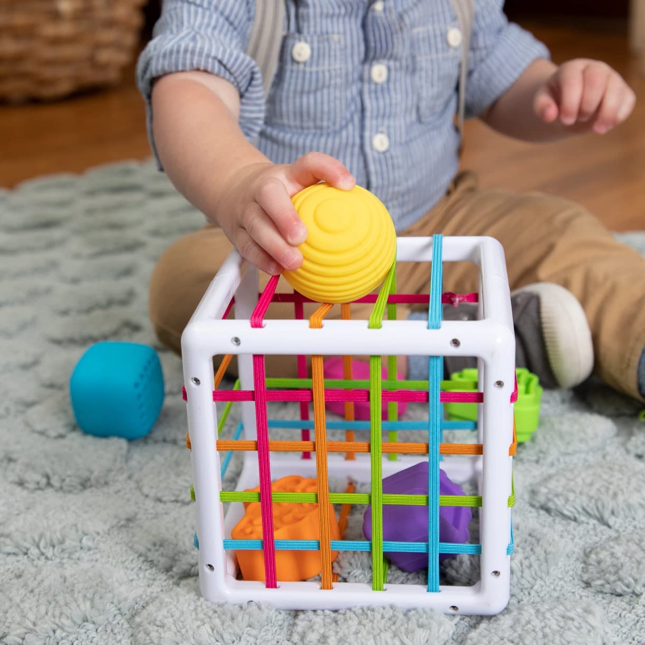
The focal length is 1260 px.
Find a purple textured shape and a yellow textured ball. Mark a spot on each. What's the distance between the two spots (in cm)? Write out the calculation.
Purple textured shape: at (417, 517), depth ≈ 61.3 cm
Yellow textured ball: at (342, 243), depth ≈ 57.5 cm
Offset across the image ≈ 13.6 cm
Depth offset = 61.3 - 57.5 = 3.8 cm
Straight-line distance = √(offset across the image² + depth offset²) = √(13.6² + 3.8²) = 14.1 cm
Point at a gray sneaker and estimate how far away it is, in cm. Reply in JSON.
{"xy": [541, 335], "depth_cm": 76.9}
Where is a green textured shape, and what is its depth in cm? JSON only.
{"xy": [520, 407], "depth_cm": 71.5}
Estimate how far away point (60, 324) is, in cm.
90.8
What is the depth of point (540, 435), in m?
0.734
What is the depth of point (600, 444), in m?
0.725
